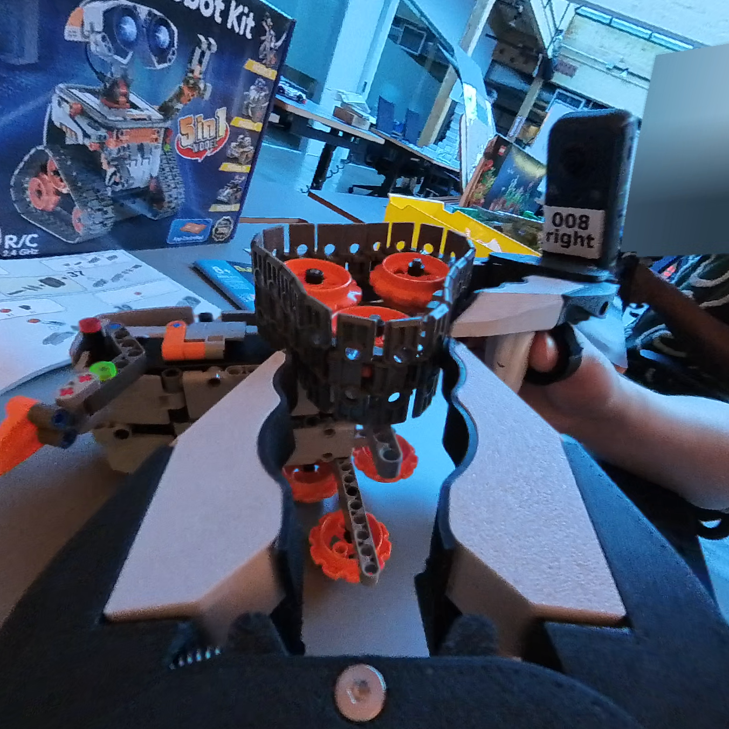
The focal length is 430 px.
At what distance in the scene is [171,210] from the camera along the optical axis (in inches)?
16.69

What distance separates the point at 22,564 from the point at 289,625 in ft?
0.346

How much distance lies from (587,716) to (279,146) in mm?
5737

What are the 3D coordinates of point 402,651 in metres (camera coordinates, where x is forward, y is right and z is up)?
(0.190, 0.018, -0.132)

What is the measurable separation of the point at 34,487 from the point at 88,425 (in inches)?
2.59

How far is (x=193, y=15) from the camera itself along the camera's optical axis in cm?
33.8

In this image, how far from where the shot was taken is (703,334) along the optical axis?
815 mm

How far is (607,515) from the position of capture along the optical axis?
0.241 feet

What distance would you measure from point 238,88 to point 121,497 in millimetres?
431

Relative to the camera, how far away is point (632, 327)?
105.5 cm

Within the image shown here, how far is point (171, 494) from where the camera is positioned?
80 millimetres

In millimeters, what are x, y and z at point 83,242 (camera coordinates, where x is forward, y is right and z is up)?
(367, -228, 97)

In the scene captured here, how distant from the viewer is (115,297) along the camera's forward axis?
0.337 m

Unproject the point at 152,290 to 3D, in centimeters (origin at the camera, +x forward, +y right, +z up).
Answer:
(36.6, -17.4, 5.8)

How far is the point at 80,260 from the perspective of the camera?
1.185 ft

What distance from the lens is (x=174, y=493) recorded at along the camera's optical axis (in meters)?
0.080

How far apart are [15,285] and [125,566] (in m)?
0.313
